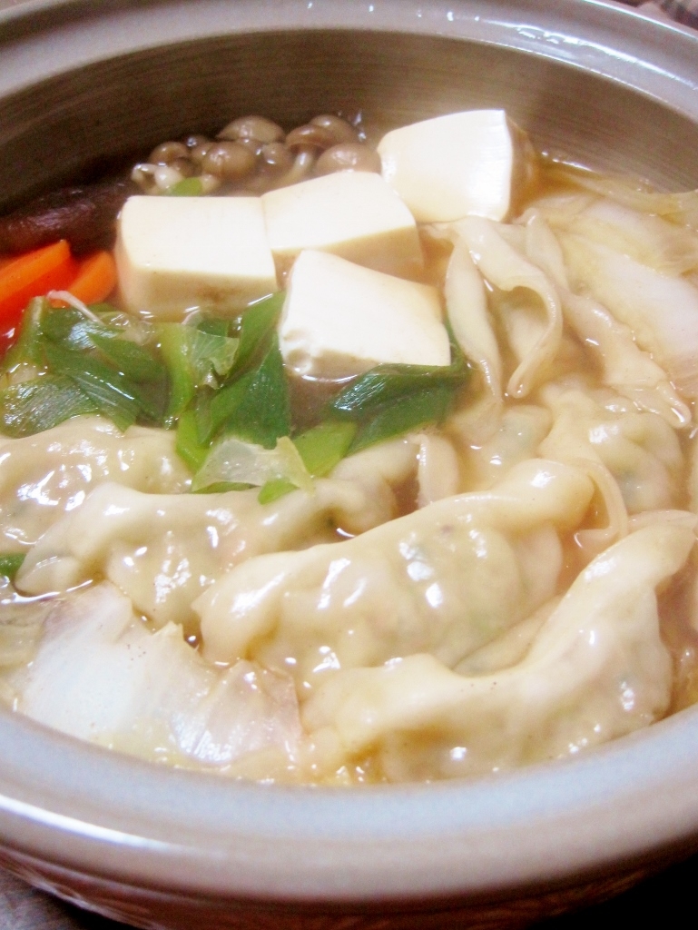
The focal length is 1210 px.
Measure the cubed soft tofu at pixel (357, 319) to the gyoza dumpling at pixel (402, 582), straight line.
A) 0.035 m
B) 0.077 m
C) 0.052 m
D) 0.114 m

B

Quick one: depth of the chopped green onion at pixel (252, 464)?
A) 0.266 m
B) 0.132 m

A

Quick one: depth of the cooked vegetable at pixel (399, 397)?
A) 0.036 m
B) 0.286 m
C) 0.143 m
D) 0.071 m

B

